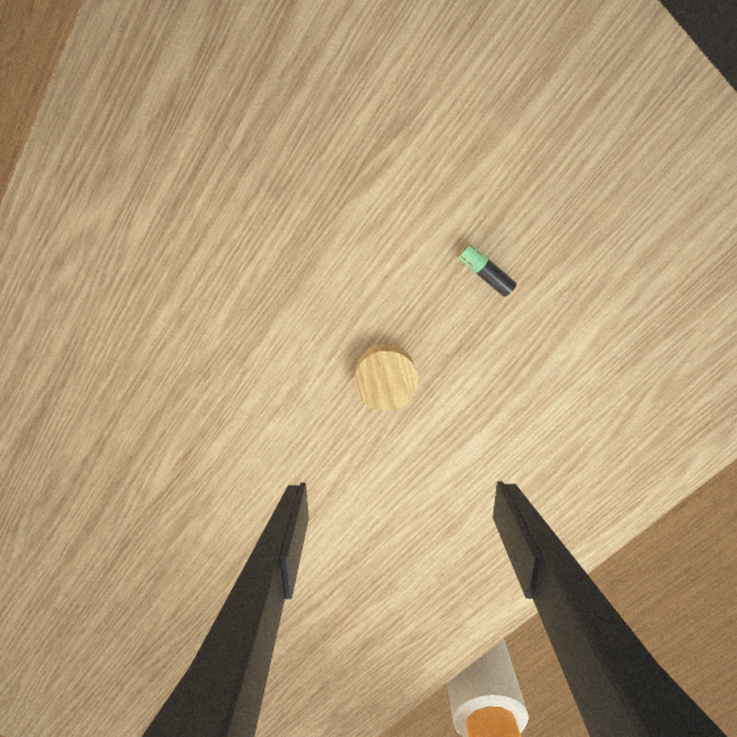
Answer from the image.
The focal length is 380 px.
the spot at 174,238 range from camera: 11.9 inches
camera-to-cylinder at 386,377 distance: 12.4 inches
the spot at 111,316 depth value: 12.7 inches
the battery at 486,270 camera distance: 11.5 inches
